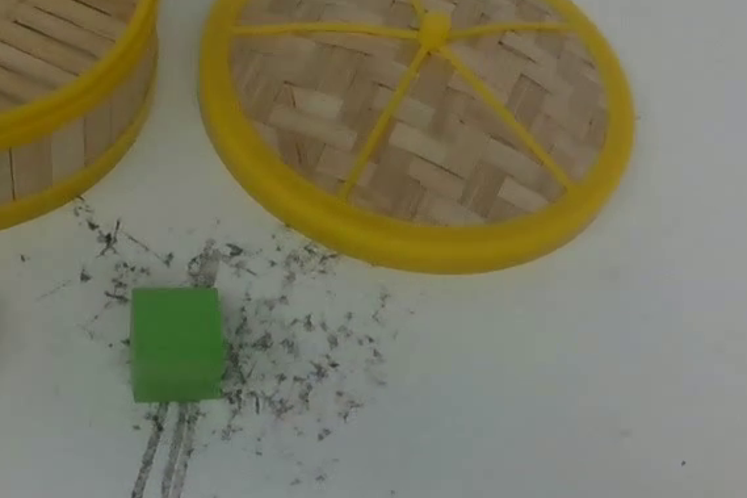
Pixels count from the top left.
Question: Turn this picture through a full turn: is the green cube at <175, 329> then on the left or right of it?
(A) right (B) left
Answer: B

Question: Dragging the green cube at <175, 329> to the left in the image: toward the centre or away from the centre?
(A) away from the centre (B) toward the centre
Answer: A

